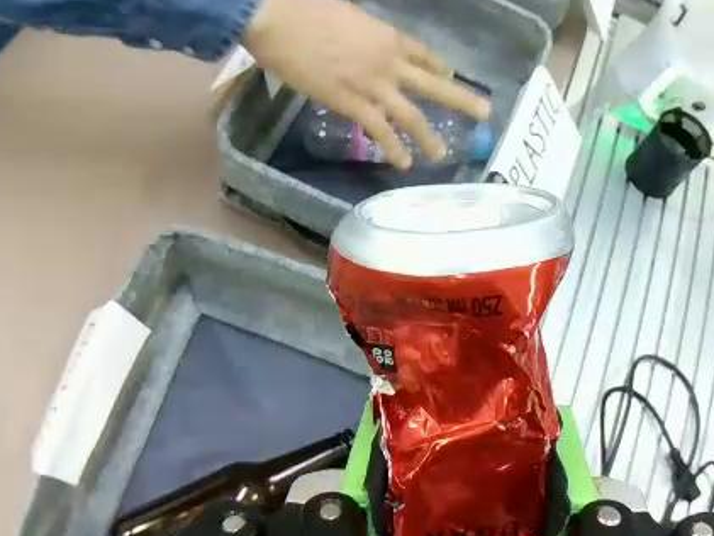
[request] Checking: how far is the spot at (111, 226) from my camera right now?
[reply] Its depth is about 21.0 inches.
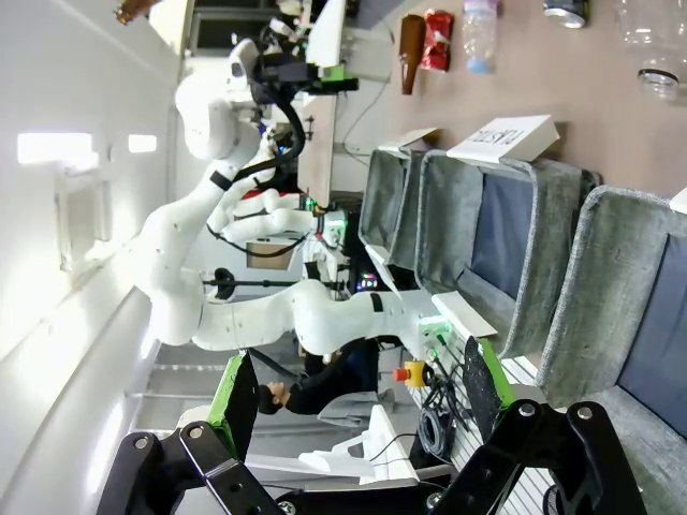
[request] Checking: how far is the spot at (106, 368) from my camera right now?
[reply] Its depth is about 119.0 inches.
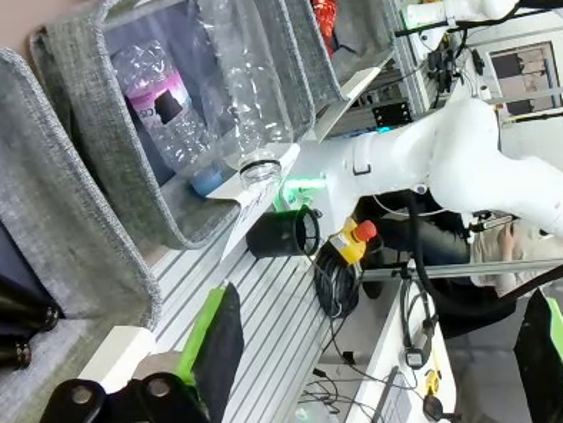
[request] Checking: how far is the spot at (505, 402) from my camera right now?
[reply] Its depth is about 100.3 inches.
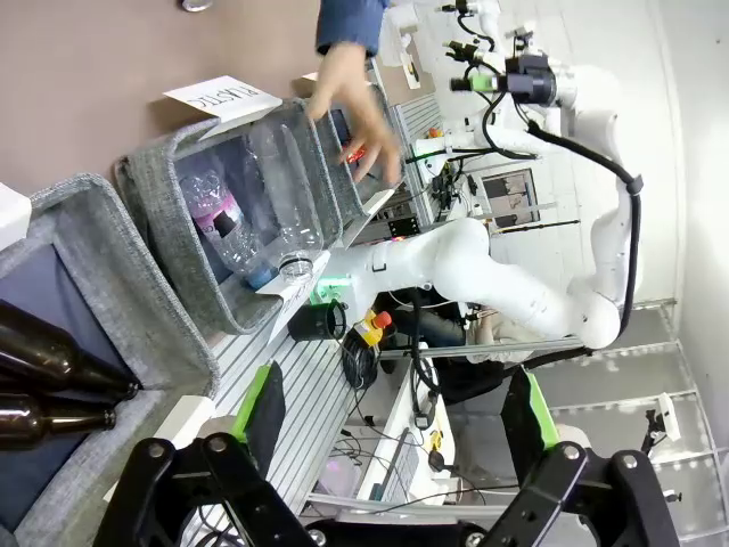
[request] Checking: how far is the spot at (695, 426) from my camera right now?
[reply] Its depth is about 82.8 inches.
